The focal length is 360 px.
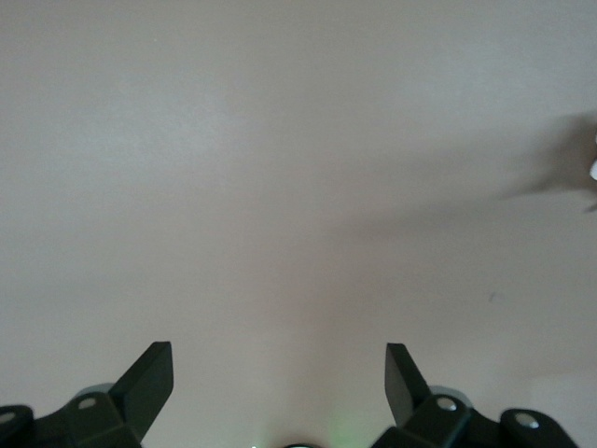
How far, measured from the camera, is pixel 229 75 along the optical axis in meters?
0.532

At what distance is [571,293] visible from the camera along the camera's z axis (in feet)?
2.051

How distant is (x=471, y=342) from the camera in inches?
25.40

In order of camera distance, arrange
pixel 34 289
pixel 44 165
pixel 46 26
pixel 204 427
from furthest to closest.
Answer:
pixel 204 427 > pixel 34 289 > pixel 44 165 > pixel 46 26

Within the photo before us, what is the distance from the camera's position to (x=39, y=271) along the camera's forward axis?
1.966 feet

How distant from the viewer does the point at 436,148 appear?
1.849ft

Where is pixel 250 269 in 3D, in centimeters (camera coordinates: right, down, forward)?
(-8.5, 6.9, 60.5)

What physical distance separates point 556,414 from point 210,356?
2.175 ft

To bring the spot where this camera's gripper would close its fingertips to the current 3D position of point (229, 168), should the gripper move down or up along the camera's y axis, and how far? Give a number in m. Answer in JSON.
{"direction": "up", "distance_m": 0.155}

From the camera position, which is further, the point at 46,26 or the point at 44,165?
the point at 44,165

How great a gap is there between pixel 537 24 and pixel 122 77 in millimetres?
614

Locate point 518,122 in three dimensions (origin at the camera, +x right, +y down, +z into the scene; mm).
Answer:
(336, -163, 556)

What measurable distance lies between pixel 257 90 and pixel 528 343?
0.639 meters

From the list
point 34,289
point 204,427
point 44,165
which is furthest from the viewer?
point 204,427

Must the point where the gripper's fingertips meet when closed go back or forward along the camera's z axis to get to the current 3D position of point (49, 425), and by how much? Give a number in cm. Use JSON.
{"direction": "back", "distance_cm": 6.0}

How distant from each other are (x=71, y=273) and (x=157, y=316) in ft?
0.518

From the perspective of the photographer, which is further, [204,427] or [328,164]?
[204,427]

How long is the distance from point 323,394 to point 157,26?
2.179ft

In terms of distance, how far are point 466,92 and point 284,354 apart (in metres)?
0.524

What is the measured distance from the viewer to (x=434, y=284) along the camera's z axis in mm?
618

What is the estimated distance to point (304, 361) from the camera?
0.650 meters

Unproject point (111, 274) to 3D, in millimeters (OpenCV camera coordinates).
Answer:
(-319, 79, 603)

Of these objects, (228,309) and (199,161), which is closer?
(199,161)

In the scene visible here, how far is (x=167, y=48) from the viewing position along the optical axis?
20.54 inches

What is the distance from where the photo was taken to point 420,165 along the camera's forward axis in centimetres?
57.0

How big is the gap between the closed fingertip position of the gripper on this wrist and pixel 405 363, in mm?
61

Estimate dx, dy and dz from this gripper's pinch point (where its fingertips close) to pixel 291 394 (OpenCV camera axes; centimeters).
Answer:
(-0.8, 24.5, 50.1)
